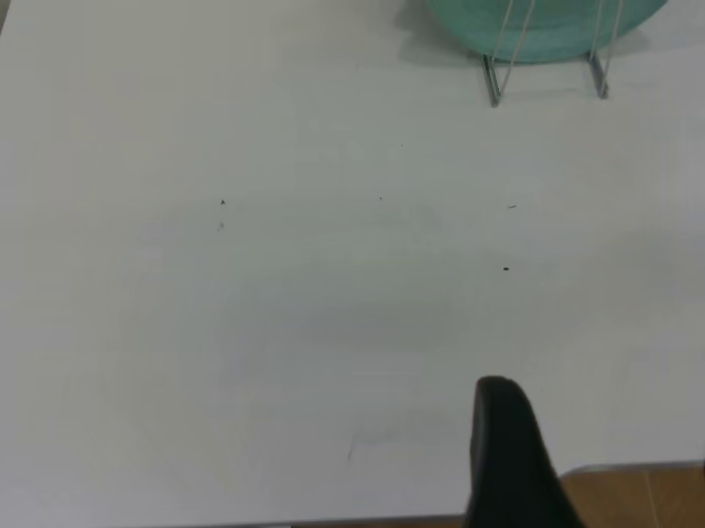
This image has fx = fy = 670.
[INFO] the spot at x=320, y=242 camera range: 484 millimeters
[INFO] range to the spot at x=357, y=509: 399 millimeters
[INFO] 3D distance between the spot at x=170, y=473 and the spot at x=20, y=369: 128 millimeters
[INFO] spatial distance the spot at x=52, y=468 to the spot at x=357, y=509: 189 millimeters
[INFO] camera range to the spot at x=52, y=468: 418 millimeters
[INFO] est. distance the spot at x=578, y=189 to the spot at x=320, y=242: 192 millimeters
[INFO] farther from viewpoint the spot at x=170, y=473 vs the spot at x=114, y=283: the spot at x=114, y=283
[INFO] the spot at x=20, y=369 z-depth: 450 millimeters
